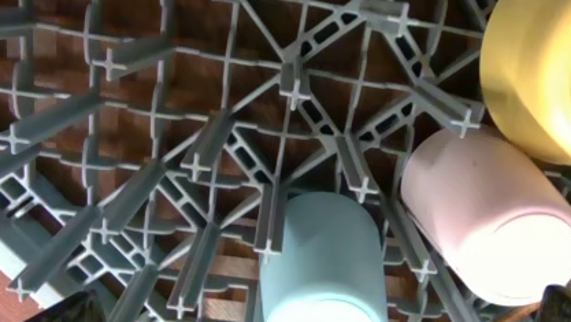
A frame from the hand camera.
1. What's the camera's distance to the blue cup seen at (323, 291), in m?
Roughly 0.196 meters from the viewpoint.
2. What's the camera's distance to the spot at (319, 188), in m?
Roughly 0.279 meters from the viewpoint.
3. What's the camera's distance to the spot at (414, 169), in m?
Roughly 0.238 meters from the viewpoint.
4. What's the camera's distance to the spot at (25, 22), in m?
Roughly 0.245 meters from the viewpoint.
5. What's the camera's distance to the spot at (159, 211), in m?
Roughly 0.297 meters from the viewpoint.
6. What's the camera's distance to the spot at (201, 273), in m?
Roughly 0.239 meters from the viewpoint.
